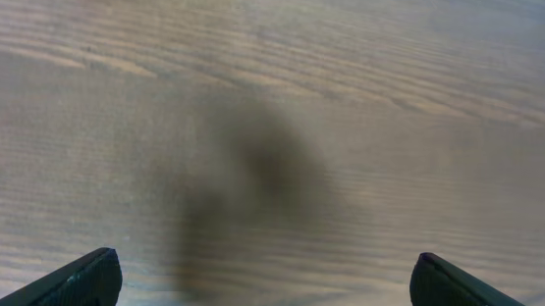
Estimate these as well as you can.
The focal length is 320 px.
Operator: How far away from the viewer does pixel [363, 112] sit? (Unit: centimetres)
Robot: Estimated at 33 centimetres.
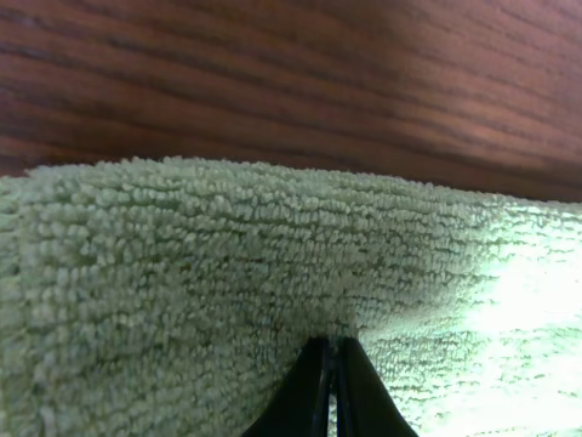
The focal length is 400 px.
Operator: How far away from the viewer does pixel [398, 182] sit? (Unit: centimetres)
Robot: Estimated at 10 centimetres.
